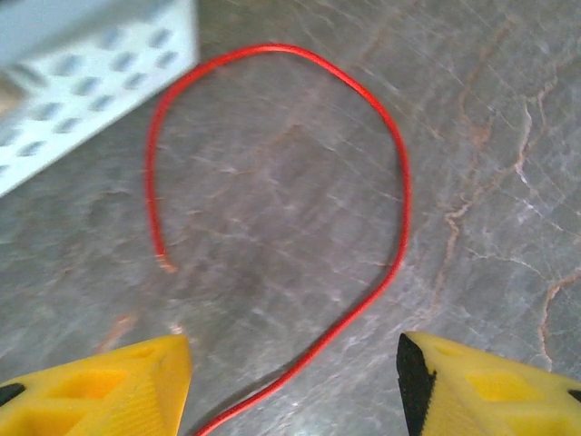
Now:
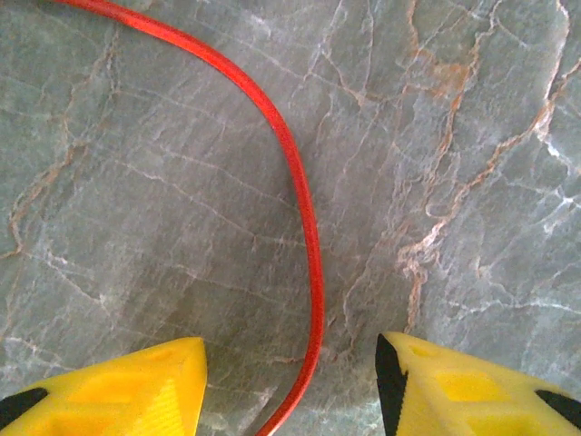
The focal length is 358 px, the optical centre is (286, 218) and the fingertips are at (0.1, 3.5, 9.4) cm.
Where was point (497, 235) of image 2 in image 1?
[495, 217]
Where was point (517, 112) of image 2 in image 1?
[507, 156]
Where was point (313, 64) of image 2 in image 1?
[415, 113]
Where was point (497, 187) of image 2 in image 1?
[496, 192]
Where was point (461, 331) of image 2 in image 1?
[474, 267]
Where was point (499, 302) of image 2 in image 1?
[495, 254]
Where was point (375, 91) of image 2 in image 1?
[442, 132]
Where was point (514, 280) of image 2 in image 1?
[502, 243]
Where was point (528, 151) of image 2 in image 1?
[512, 177]
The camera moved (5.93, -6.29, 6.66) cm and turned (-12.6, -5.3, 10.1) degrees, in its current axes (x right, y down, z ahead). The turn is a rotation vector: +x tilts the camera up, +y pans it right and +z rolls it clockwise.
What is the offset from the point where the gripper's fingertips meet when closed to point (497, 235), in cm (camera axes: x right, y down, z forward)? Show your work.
In image 1: (495, 217)
Lens distortion: small
Without the rotation = (495, 217) rotated by (12.6, 5.3, -10.1) degrees = (540, 90)
Shift in y = 90 − 235 = -145 px
Pixels from centre = 90 − 218 = -128 px
Depth = (focal length × move down − pixels from centre × move ahead) ÷ shift = (358 × (-6.29) − (-128) × 6.66) ÷ (-145) = (-2251.82 − (-852.48)) ÷ (-145) = -1399.34 ÷ (-145) = 9.7 cm
Right of the camera = (x − centre x) × depth ÷ focal length = (497 − 286) × 9.7 ÷ 358 = 5.7 cm
Down from the camera = (y − centre y) × depth ÷ focal length = (235 − 218) × 9.7 ÷ 358 = 0.5 cm
Offset = (right, down, depth) − fingertips = (5.7, 0.5, 9.7) − (0.1, 3.5, 9.4) = (5.6, -3.0, 0.3) cm
Would closing now pinch that exact spot? no
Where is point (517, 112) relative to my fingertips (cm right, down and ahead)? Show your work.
In image 1: (507, 156)
Lens distortion: small
Without the rotation = (507, 156) rotated by (12.6, 5.3, -10.1) degrees = (552, 15)
Shift in y = 15 − 112 = -97 px
Pixels from centre = 15 − 218 = -203 px
Depth = (focal length × move down − pixels from centre × move ahead) ÷ shift = (358 × (-6.29) − (-203) × 6.66) ÷ (-97) = (-2251.82 − (-1351.98)) ÷ (-97) = -899.84 ÷ (-97) = 9.3 cm
Right of the camera = (x − centre x) × depth ÷ focal length = (517 − 286) × 9.3 ÷ 358 = 6.0 cm
Down from the camera = (y − centre y) × depth ÷ focal length = (112 − 218) × 9.3 ÷ 358 = -2.8 cm
Offset = (right, down, depth) − fingertips = (6.0, -2.8, 9.3) − (0.1, 3.5, 9.4) = (5.9, -6.3, -0.1) cm
Would closing now pinch that exact spot? no
